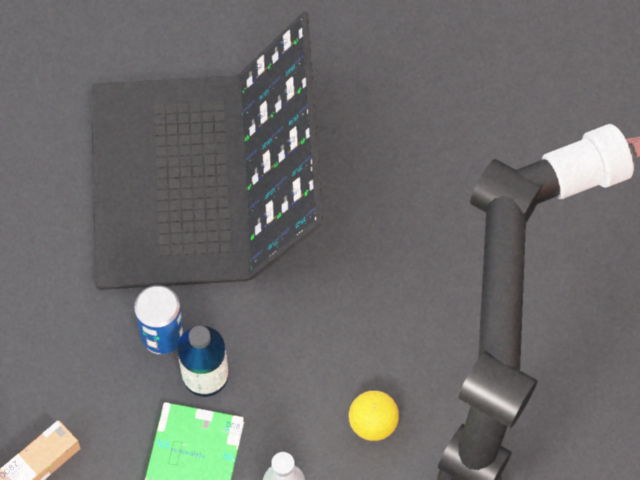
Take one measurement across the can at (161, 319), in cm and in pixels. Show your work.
Real size ≈ 6.5 cm
Edge pixels: (138, 324), (181, 315)
Size in the image = √((181 − 138)² + (324 − 315)²) = 44 px
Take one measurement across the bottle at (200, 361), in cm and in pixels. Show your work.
Real size ≈ 6.7 cm
Edge pixels: (180, 364), (226, 358)
Size in the image = √((226 − 180)² + (364 − 358)²) = 46 px
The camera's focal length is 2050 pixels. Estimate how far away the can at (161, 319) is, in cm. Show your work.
Depth = focal length × real size / size in the image = 2050 × 6.5 / 44 = 302.8 cm
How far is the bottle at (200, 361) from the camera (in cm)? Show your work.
Depth = focal length × real size / size in the image = 2050 × 6.7 / 46 = 298.6 cm
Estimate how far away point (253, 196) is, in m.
3.178
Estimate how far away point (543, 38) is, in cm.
333.5
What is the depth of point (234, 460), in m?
3.043
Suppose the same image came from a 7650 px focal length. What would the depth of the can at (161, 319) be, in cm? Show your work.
Depth = focal length × real size / size in the image = 7650 × 6.5 / 44 = 1130.1 cm
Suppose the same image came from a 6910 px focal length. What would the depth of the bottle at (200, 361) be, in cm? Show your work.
Depth = focal length × real size / size in the image = 6910 × 6.7 / 46 = 1006.5 cm
